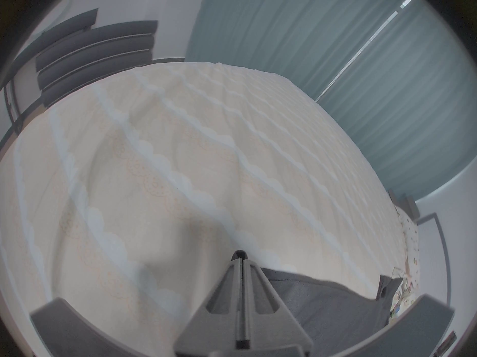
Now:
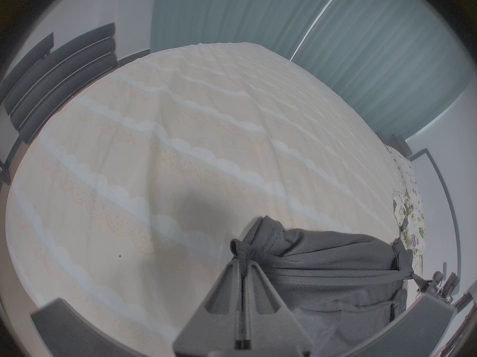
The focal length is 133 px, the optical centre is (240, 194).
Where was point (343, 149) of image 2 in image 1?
[350, 230]
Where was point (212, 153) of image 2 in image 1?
[127, 247]
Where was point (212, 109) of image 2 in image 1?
[165, 163]
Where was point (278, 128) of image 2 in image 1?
[258, 206]
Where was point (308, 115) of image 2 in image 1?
[316, 178]
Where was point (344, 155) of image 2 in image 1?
[348, 241]
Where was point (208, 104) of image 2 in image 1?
[165, 153]
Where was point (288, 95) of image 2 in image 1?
[298, 147]
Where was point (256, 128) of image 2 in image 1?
[218, 206]
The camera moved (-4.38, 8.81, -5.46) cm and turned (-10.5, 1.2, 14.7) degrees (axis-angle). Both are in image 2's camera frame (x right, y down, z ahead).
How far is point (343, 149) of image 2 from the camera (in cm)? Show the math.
Match in image 1: (350, 230)
Lens distortion: too large to triangulate
Depth ≈ 26.8 cm
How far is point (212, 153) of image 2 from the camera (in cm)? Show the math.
Match in image 1: (127, 247)
Lens distortion: too large to triangulate
Depth ≈ 13.5 cm
